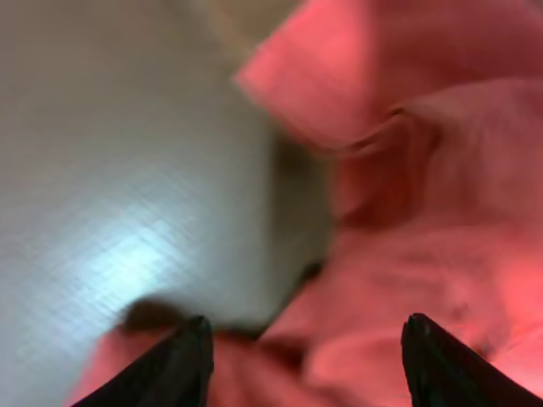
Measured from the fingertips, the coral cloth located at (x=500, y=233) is 8.4 centimeters away.
